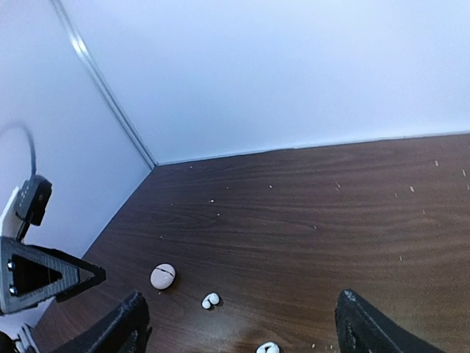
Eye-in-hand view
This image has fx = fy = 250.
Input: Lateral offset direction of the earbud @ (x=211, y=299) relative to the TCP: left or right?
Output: I'm going with left.
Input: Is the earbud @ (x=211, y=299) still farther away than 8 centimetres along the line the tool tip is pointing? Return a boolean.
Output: True
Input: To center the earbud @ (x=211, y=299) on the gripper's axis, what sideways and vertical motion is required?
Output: It's 4.4 centimetres to the left and 22.2 centimetres down in the gripper's frame.
